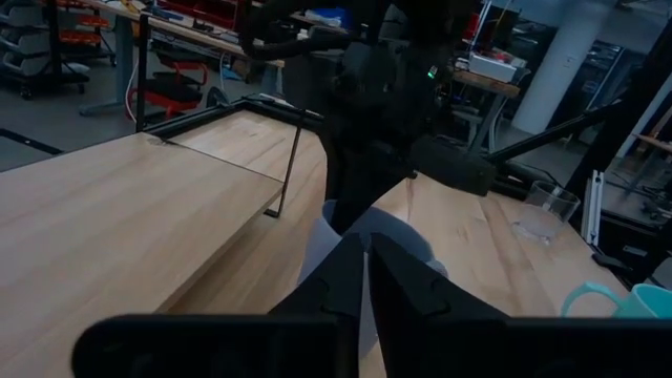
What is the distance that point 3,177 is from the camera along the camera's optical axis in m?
0.274

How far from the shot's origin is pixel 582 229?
639mm

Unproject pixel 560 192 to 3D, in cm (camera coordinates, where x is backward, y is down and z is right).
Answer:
(-56.9, 0.1, 37.4)

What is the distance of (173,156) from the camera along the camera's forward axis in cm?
38.4

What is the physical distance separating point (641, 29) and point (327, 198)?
5.461m

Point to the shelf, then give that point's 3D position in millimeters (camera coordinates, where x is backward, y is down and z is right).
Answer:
(158, 219), at (-278, 23, -148)

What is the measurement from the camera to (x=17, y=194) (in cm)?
26.0

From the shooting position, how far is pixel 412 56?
0.728ft

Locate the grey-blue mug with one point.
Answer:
(394, 233)

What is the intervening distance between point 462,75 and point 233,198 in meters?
2.205

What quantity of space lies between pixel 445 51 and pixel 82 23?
3.697 meters

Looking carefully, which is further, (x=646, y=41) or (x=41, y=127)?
(x=646, y=41)

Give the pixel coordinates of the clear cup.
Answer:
[546,210]

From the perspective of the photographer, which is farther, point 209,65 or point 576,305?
point 209,65

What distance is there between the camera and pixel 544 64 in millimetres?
4178

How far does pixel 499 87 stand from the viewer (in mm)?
2160

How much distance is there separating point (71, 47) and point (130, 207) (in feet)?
11.202

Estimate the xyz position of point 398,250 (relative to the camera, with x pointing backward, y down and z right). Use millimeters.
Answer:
(-89, 15, 16)

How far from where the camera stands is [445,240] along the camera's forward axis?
0.478 meters

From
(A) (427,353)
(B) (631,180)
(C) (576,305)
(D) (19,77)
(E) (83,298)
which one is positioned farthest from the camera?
(B) (631,180)
